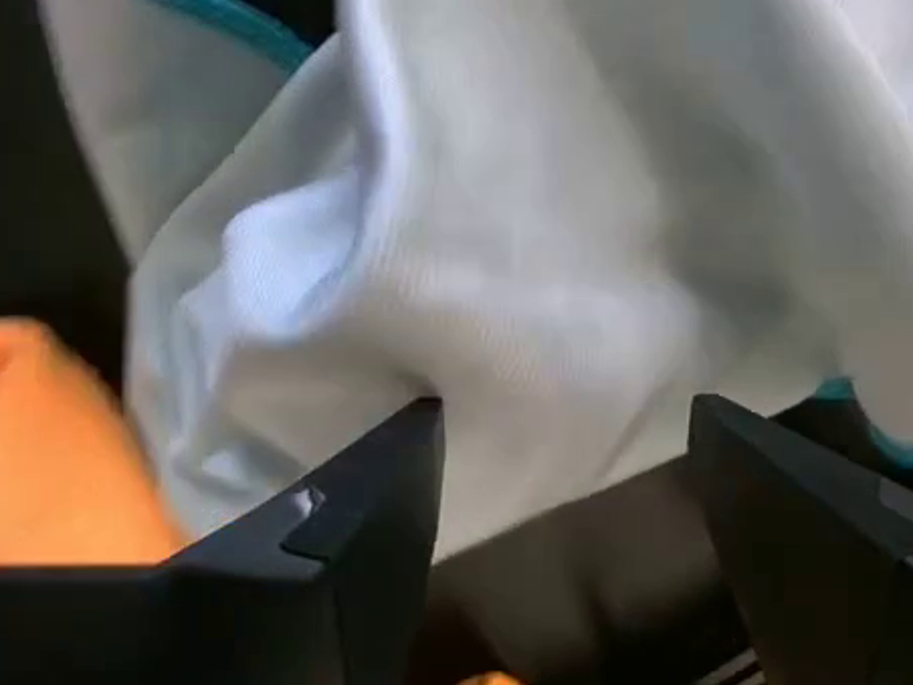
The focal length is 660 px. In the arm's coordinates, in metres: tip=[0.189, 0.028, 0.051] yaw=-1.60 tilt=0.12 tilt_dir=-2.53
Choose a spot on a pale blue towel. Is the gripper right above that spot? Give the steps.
Pale blue towel: at (584, 223)
Spot straight below the gripper: (578, 396)
Gap right in the image ~ 0.002 m
Gap up in the image ~ 0.027 m
Image right, in the arm's axes = (cos(yaw), sin(yaw)) = (cos(-1.60), sin(-1.60)) = (-0.029, -1.000)
Image up, in the arm's axes = (-sin(yaw), cos(yaw)) = (1.000, -0.029)
Move = gap right * image right + gap up * image up = 0.002 * (-0.029, -1.000) + 0.027 * (1.000, -0.029) = (0.027, -0.003) m
Target = tip + move = (0.189, 0.028) + (0.027, -0.003) = (0.216, 0.025) m
Distance to move = sqrt(0.027**2 + (-0.003)**2) = 0.027 m
Lined up (within 0.02 m)? 0.027 >= 0.02, so no
